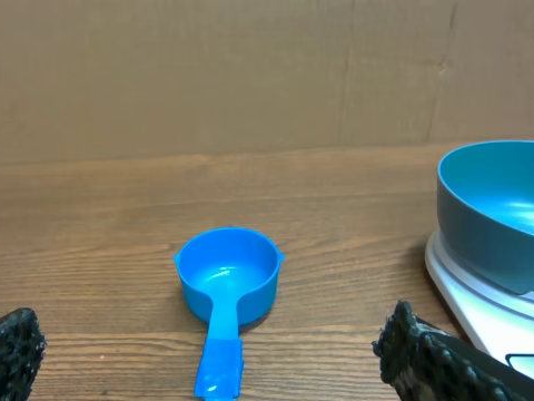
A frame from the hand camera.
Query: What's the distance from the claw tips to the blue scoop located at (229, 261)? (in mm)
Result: The blue scoop located at (229, 261) is located 252 millimetres from the end effector's fingertips.
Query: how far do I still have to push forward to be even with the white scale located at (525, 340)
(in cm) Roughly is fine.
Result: To be level with the white scale located at (525, 340), the gripper must still advance 11 centimetres.
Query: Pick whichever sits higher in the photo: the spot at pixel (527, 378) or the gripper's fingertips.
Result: In the photo, the gripper's fingertips appear higher than the spot at pixel (527, 378).
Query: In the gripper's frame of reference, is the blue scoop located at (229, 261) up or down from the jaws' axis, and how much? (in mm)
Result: The up/down offset of the blue scoop located at (229, 261) from the tool axis, in the gripper frame, is 131 millimetres down.
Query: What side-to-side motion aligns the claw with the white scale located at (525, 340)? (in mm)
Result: The left-right offset of the white scale located at (525, 340) with respect to the end effector is 209 millimetres to the right.
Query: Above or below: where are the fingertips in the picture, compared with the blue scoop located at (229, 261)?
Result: In the picture, the fingertips are below the blue scoop located at (229, 261).
